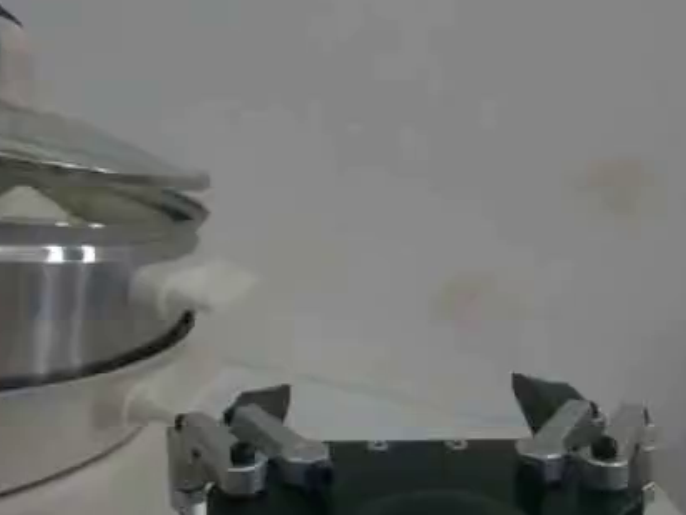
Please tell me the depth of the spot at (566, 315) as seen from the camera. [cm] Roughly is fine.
64 centimeters from the camera.
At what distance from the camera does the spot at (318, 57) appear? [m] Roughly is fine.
Looks like 0.62 meters.
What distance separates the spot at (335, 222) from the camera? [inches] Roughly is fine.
25 inches.
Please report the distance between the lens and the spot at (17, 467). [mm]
258 millimeters.
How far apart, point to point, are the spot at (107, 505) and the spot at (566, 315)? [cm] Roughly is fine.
It's about 53 centimeters.
